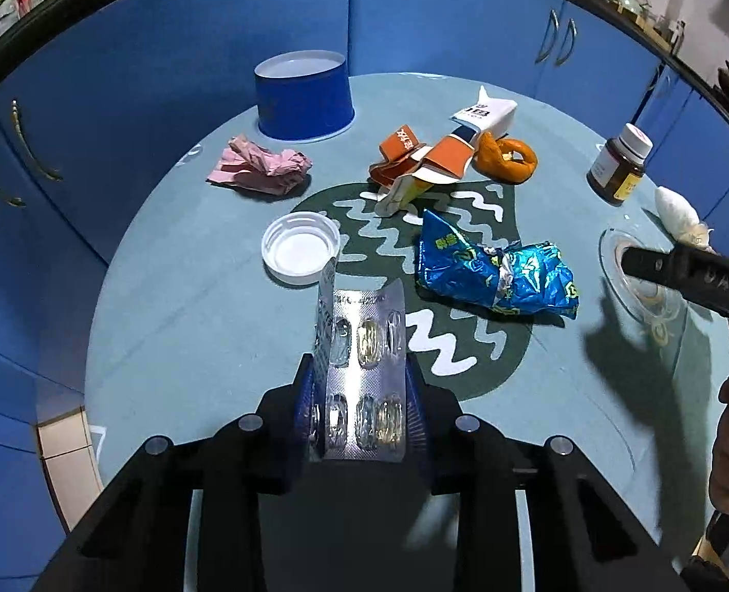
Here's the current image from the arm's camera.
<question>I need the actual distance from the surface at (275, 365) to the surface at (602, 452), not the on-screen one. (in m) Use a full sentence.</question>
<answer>The surface at (275, 365) and the surface at (602, 452) are 0.176 metres apart.</answer>
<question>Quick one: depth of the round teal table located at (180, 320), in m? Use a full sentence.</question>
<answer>From the lens, the round teal table located at (180, 320) is about 0.143 metres away.</answer>
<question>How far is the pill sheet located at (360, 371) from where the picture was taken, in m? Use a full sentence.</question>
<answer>In this image, the depth of the pill sheet located at (360, 371) is roughly 0.121 metres.</answer>
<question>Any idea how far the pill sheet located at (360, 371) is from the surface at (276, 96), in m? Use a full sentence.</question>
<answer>From the pill sheet located at (360, 371) to the surface at (276, 96) it is 0.190 metres.</answer>
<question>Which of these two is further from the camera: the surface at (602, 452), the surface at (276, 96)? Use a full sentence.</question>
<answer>Seen from the camera, of the surface at (602, 452) and the surface at (276, 96) the further one is the surface at (276, 96).</answer>
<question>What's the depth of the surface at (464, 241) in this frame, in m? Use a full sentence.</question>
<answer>From the lens, the surface at (464, 241) is about 0.146 metres away.</answer>
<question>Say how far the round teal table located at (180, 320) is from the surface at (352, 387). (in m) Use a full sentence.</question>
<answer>Going straight from the round teal table located at (180, 320) to the surface at (352, 387) covers 0.096 metres.</answer>
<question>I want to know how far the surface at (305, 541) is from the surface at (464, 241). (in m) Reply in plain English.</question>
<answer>Straight-line distance, the surface at (305, 541) to the surface at (464, 241): 0.153 metres.</answer>
